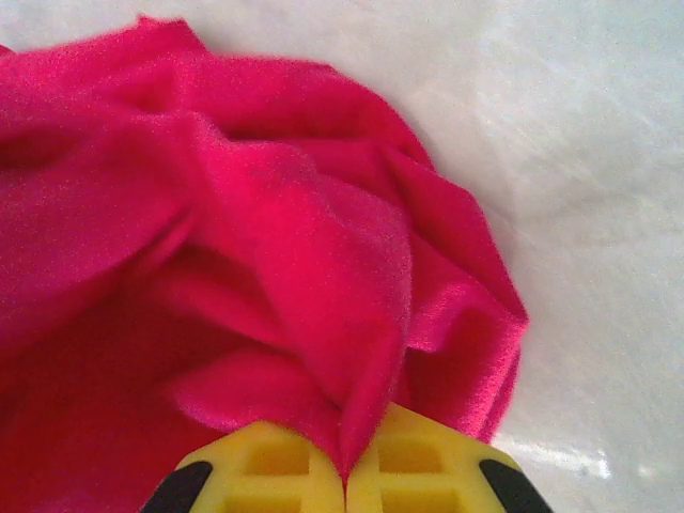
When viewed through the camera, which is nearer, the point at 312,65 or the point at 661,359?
the point at 661,359

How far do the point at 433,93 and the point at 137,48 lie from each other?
0.393 feet

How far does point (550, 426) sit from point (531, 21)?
0.127 m

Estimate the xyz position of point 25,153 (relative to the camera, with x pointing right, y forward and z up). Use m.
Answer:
(-0.109, 0.146, 0.037)

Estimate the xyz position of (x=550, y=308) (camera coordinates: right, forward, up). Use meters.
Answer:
(0.068, 0.133, -0.016)

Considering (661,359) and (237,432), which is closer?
(237,432)

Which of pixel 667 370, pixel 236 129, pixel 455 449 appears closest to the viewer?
pixel 455 449

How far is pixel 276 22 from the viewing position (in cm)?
16.0

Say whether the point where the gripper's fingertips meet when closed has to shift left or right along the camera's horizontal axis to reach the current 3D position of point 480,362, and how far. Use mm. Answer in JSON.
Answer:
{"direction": "right", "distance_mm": 40}

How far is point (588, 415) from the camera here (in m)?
0.133

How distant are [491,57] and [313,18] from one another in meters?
0.067

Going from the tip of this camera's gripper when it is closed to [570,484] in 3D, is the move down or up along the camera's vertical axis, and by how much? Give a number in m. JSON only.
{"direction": "down", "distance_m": 0.041}

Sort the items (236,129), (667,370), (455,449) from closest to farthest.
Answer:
(455,449), (667,370), (236,129)

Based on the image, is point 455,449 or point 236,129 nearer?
point 455,449

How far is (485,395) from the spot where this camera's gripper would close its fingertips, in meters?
0.051

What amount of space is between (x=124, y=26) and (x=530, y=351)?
0.226 meters

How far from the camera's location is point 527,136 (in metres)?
0.127

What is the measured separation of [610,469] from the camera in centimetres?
13.2

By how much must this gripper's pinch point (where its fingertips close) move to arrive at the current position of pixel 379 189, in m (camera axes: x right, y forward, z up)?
(0.012, 0.042, 0.057)

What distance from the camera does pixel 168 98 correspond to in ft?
0.498

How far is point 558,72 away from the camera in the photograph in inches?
4.74

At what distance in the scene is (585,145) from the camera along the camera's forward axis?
12.1 cm

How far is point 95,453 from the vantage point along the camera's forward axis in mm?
125

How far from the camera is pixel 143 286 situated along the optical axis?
0.466 feet

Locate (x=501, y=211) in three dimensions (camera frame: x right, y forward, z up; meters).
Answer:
(0.053, 0.134, 0.015)

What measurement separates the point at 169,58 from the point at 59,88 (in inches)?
1.87

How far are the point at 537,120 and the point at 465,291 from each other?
56mm
